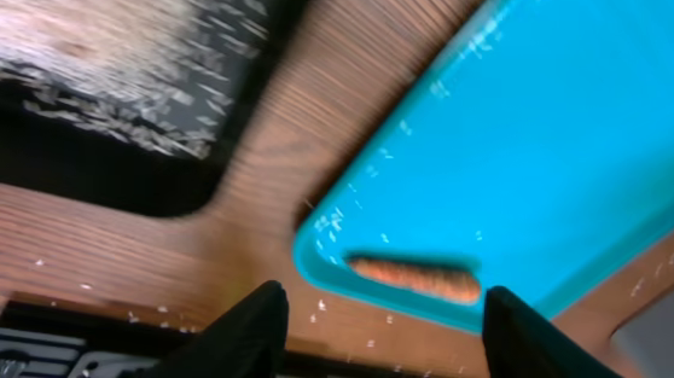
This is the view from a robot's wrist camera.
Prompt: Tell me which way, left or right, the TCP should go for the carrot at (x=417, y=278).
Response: right

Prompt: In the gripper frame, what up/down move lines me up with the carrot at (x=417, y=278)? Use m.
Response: down: 0.148 m

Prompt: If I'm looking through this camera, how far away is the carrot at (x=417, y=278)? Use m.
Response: 0.311 m

